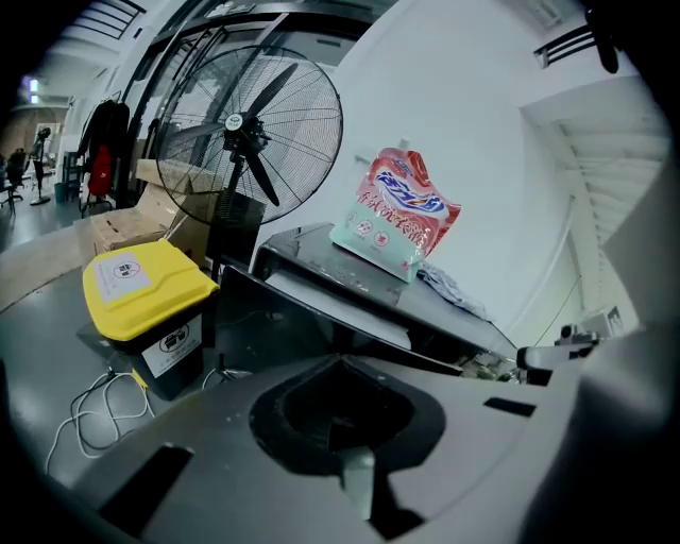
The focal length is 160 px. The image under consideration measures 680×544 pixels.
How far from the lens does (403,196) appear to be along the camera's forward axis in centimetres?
27.7

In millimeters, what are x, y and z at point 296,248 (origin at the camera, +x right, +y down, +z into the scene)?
(-49, -28, 182)

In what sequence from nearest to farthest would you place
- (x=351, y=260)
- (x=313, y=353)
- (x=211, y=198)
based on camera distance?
(x=313, y=353) → (x=351, y=260) → (x=211, y=198)

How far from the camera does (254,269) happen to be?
0.520 feet

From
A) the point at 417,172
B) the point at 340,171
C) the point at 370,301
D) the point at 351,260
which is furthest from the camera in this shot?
the point at 340,171

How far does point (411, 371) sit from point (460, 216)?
40.62 inches

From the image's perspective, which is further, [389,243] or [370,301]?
[389,243]

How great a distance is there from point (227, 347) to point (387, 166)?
0.372m

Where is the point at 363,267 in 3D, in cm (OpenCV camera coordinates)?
(3.7, -0.8, 23.7)

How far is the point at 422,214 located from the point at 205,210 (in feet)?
4.078

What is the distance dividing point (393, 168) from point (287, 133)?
594 mm

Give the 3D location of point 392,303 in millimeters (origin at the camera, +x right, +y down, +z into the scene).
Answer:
(56, 33, 163)

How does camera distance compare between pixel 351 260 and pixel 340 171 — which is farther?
pixel 340 171

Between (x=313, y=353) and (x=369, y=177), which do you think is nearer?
(x=313, y=353)

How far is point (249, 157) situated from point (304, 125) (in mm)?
274

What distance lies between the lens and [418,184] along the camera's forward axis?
0.304m

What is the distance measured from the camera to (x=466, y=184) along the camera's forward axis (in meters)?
0.706

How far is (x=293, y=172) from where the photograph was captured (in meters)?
0.617

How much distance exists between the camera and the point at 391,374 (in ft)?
0.258

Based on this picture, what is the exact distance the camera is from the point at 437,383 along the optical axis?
61mm

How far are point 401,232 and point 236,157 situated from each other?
0.694 meters

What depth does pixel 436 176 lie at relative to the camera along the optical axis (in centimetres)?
71.7

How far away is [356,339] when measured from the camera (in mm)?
108
